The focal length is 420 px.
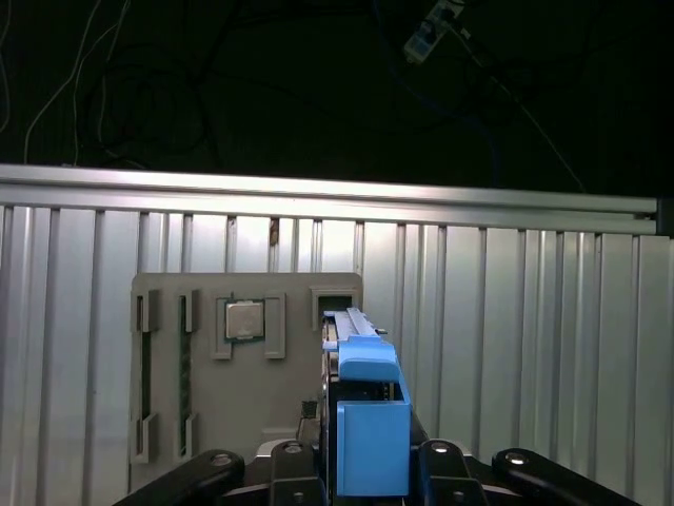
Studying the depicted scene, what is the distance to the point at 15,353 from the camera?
1.208 feet

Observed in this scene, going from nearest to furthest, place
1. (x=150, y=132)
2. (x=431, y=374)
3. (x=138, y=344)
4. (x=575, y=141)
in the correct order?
(x=138, y=344) → (x=431, y=374) → (x=150, y=132) → (x=575, y=141)

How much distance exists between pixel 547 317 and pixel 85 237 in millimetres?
444

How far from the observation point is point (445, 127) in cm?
122.6

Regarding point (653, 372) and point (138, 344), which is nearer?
point (138, 344)

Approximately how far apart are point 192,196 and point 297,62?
0.955 m

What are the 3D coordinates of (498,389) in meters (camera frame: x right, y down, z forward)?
(0.157, 0.127, 0.402)

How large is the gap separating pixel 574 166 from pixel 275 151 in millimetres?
885

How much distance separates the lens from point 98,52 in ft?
3.854

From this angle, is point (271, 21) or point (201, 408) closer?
point (201, 408)

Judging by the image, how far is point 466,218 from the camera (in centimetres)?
40.2

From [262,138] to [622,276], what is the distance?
38.48 inches

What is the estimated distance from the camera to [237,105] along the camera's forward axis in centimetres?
117.8

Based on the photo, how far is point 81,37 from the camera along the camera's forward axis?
3.852ft

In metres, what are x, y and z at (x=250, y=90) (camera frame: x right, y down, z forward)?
(-0.248, -0.480, 1.182)

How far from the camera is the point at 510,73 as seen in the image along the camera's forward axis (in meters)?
1.253

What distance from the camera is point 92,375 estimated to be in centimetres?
37.4

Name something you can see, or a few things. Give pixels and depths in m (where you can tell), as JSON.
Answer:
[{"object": "square processor chip", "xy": [243, 318], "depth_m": 0.369}, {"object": "straight aluminium edge rail", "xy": [315, 195], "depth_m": 0.394}, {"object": "disk", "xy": [367, 401]}, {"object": "grey fixture tray", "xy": [210, 401], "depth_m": 0.373}]
